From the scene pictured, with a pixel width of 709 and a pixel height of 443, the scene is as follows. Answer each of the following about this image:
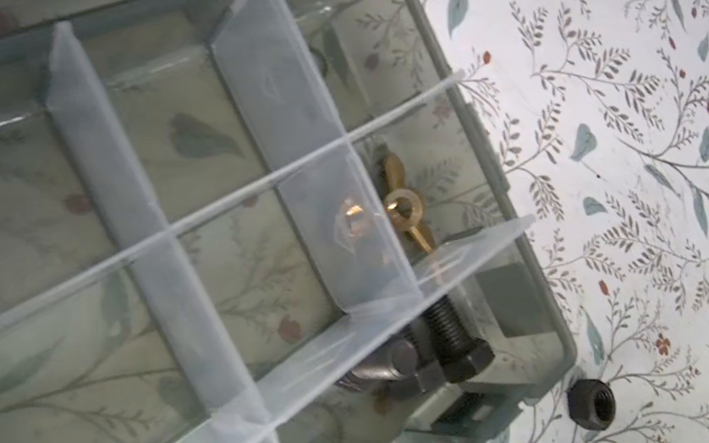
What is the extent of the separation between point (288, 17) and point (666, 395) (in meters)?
0.33

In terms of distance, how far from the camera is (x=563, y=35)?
39.3 cm

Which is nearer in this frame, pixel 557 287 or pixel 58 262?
pixel 58 262

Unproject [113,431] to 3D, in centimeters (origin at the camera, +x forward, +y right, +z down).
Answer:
(19.1, -8.6, 7.0)

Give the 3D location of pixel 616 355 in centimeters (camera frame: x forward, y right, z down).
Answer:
(35.8, 15.5, 7.7)

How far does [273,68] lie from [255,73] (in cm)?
1.3

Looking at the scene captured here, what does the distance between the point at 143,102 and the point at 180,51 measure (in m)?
0.03

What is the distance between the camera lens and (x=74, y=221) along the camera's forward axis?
198 mm

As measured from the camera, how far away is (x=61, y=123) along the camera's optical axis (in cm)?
19.9

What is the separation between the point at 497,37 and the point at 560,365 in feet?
0.62

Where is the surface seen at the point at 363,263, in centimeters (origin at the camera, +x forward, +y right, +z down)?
(22.2, 0.2, 1.6)

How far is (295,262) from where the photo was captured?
0.806ft

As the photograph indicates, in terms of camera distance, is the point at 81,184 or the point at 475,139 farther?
the point at 475,139

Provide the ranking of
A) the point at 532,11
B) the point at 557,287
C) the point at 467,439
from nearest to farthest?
1. the point at 467,439
2. the point at 557,287
3. the point at 532,11

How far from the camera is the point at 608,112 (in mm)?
404

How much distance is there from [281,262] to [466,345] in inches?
3.67

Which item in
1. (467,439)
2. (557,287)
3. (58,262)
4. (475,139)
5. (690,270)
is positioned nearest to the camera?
(58,262)

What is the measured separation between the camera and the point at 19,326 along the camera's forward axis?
0.592ft

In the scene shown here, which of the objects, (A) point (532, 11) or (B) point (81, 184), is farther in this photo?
(A) point (532, 11)

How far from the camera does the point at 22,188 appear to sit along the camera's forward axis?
190 mm

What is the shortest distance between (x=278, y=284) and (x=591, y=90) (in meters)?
0.27

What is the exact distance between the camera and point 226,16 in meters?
0.22

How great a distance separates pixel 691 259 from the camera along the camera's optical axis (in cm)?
42.4
